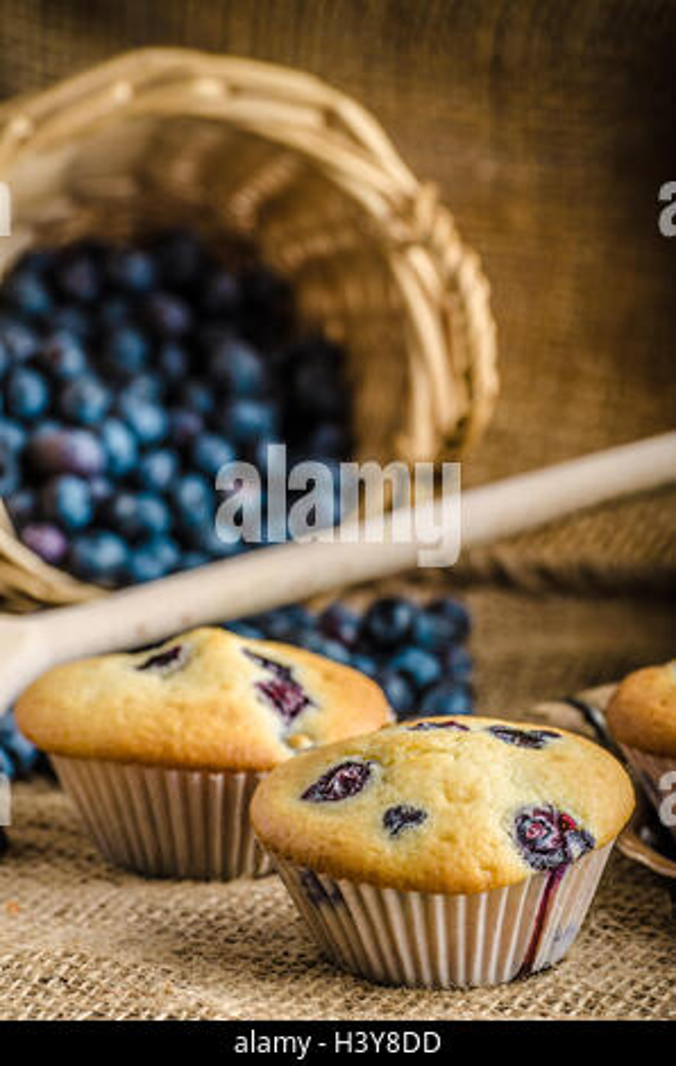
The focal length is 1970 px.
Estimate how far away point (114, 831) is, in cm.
40.2
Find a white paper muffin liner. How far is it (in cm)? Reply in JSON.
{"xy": [445, 924], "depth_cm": 34.7}
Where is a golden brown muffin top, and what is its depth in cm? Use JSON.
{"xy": [198, 706], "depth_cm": 39.2}
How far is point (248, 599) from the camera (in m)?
0.45
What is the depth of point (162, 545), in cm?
49.8
